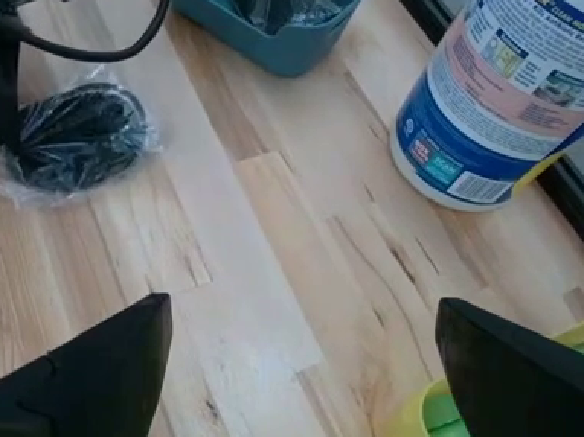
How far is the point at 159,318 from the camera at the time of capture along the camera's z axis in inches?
3.69

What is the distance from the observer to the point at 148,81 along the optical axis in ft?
1.218

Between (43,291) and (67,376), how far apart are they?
24.3 cm

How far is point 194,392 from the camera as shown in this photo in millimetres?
271

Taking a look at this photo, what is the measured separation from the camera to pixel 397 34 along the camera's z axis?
1.505 ft

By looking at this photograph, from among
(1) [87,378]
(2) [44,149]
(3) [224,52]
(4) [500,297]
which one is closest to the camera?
(1) [87,378]

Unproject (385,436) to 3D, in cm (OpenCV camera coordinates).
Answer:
(5.3, 12.4, 28.2)

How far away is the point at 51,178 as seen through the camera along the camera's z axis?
1.013 ft

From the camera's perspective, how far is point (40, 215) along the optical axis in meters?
0.300

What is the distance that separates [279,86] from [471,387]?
33.6cm

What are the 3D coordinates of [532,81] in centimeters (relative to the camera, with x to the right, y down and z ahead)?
(12.4, -7.1, 26.8)

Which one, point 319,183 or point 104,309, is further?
point 319,183

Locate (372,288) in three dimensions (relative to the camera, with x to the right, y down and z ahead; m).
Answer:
(0.052, 0.046, 0.328)

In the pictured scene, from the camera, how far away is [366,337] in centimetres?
31.1

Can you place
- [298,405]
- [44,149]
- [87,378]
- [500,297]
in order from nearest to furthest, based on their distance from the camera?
1. [87,378]
2. [298,405]
3. [44,149]
4. [500,297]

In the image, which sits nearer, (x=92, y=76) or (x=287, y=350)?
(x=287, y=350)

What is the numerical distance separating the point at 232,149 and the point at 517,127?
0.601 ft

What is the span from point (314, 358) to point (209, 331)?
6.5 cm

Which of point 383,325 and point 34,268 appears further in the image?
point 383,325

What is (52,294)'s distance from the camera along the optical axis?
27.9 cm

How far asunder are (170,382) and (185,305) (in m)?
0.046

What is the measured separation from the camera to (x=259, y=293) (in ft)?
1.013

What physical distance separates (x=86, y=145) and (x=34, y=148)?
1.26 inches
